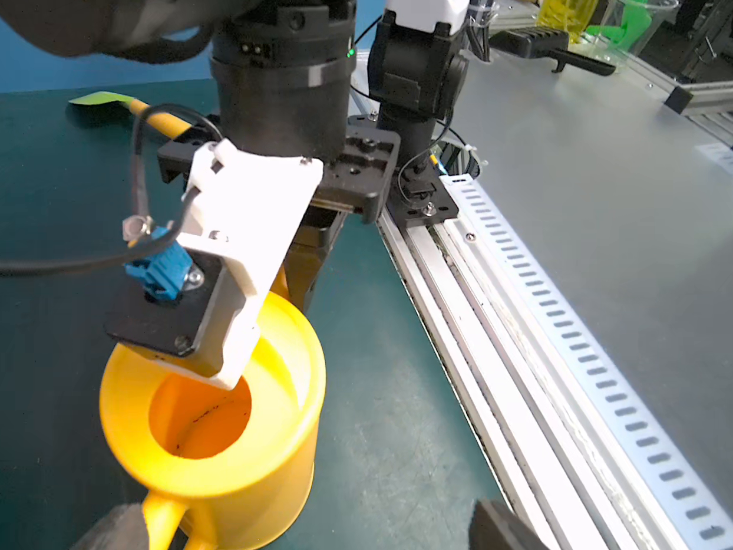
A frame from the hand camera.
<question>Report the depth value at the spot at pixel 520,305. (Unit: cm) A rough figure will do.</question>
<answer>36cm</answer>
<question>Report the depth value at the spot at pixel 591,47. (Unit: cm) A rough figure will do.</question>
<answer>75cm</answer>
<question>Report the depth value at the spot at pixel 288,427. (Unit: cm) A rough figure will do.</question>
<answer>16cm</answer>
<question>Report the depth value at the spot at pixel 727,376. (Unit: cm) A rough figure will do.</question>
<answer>36cm</answer>
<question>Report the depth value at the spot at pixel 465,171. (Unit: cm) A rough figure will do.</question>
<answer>48cm</answer>
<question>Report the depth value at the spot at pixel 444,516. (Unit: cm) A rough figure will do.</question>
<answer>25cm</answer>
